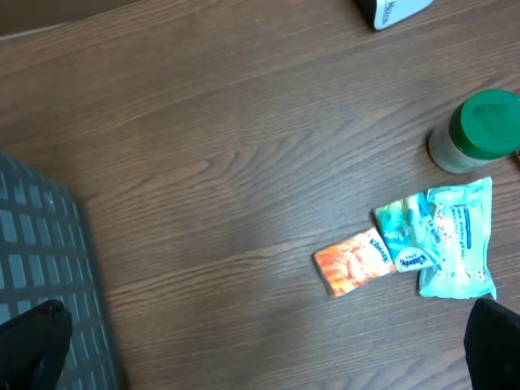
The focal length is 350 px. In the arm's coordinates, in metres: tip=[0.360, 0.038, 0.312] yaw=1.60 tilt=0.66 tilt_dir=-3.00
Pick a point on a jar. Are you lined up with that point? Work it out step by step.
Jar: pixel (488, 130)
Spot straight below the gripper: (278, 278)
Gap right in the image ~ 0.199 m
Gap up in the image ~ 0.142 m
Image right, in the arm's axes = (cos(yaw), sin(yaw)) = (cos(1.60), sin(1.60)) = (-0.029, 1.000)
Image up, in the arm's axes = (-sin(yaw), cos(yaw)) = (-1.000, -0.029)
Move = gap right * image right + gap up * image up = 0.199 * (-0.029, 1.000) + 0.142 * (-1.000, -0.029) = (-0.148, 0.195) m
Target = tip + move = (0.360, 0.038) + (-0.148, 0.195) = (0.212, 0.233) m
Length of the move = sqrt((-0.148)**2 + 0.195**2) = 0.245 m
Lined up (within 0.02 m)? 0.245 >= 0.02, so no
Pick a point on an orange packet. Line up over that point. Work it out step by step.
Orange packet: pixel (355, 260)
Spot straight below the gripper: (278, 278)
Gap right in the image ~ 0.083 m
Gap up in the image ~ 0.021 m
Image right, in the arm's axes = (cos(yaw), sin(yaw)) = (cos(1.60), sin(1.60)) = (-0.029, 1.000)
Image up, in the arm's axes = (-sin(yaw), cos(yaw)) = (-1.000, -0.029)
Move = gap right * image right + gap up * image up = 0.083 * (-0.029, 1.000) + 0.021 * (-1.000, -0.029) = (-0.023, 0.082) m
Target = tip + move = (0.360, 0.038) + (-0.023, 0.082) = (0.337, 0.120) m
Length of the move = sqrt((-0.023)**2 + 0.082**2) = 0.085 m
Lined up to begin with (within 0.02 m)? 0.085 >= 0.02, so no
